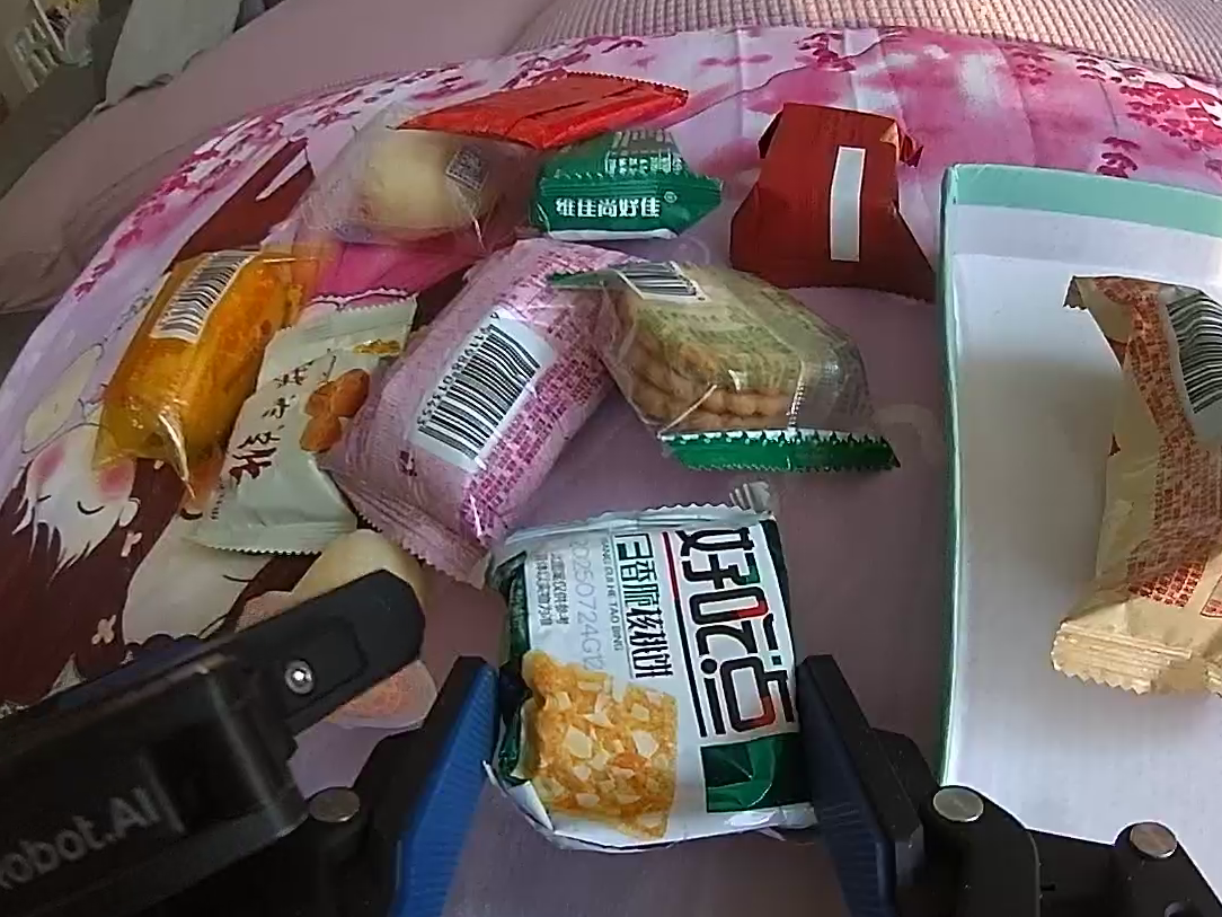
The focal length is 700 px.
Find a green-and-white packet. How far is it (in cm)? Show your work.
Location: (654, 688)
Endpoints: (513, 694), (796, 662)
Size in pixels = √((796 − 513)² + (694 − 662)²) = 285 px
Actual size ≈ 4.8 cm
Distance = focal length × actual size / size in pixels = 700 × 4.8 / 285 = 11.8 cm
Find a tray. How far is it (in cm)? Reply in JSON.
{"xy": [986, 415], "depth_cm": 15.4}
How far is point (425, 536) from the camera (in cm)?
15.5
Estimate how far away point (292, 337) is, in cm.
22.6
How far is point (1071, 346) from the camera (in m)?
0.157
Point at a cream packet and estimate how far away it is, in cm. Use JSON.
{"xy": [1201, 494], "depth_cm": 9.3}
